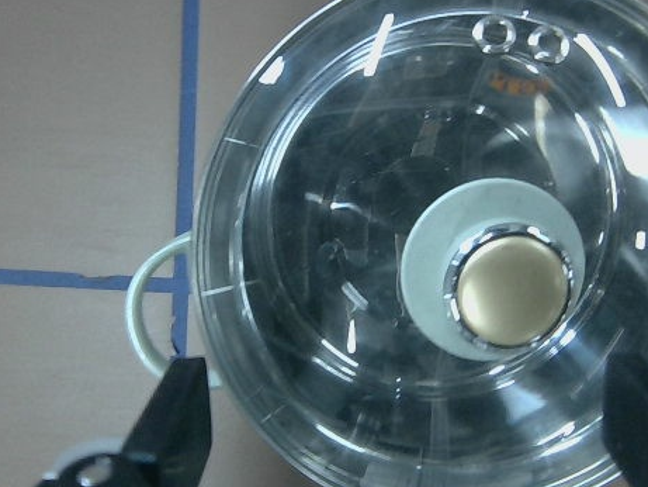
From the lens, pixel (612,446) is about 14 cm away.
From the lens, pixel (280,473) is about 45 cm away.
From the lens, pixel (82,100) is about 40 cm away.
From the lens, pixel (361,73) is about 30 cm away.
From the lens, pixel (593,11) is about 26 cm away.
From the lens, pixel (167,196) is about 41 cm away.
